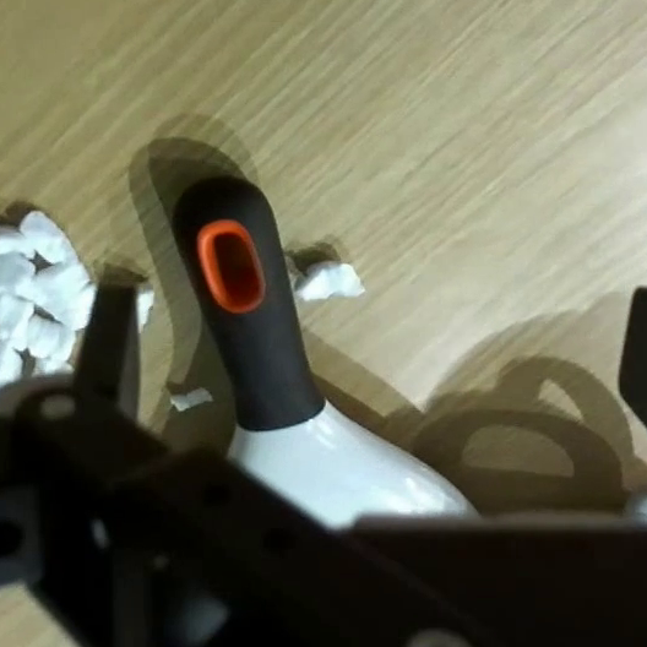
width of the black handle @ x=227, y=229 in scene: 1.4 inches
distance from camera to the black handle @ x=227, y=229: 12.5 inches
